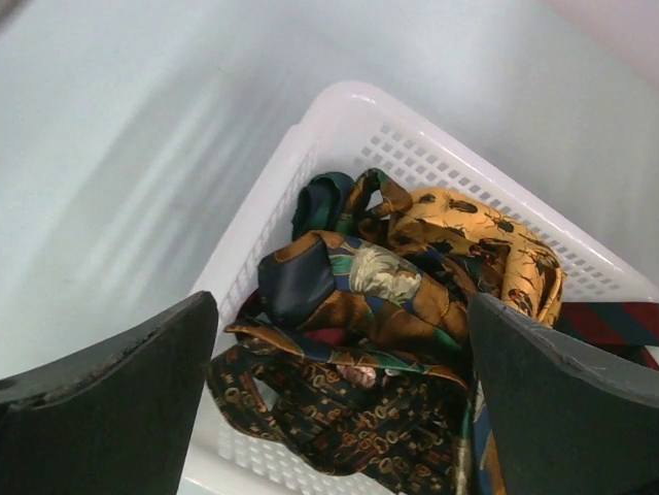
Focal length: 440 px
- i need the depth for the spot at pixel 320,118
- 29.0 cm
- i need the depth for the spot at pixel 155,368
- 10.3 cm
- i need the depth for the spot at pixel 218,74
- 37.6 cm
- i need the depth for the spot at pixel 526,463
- 9.9 cm
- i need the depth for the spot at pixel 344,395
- 28.1 cm
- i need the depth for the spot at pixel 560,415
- 8.3 cm
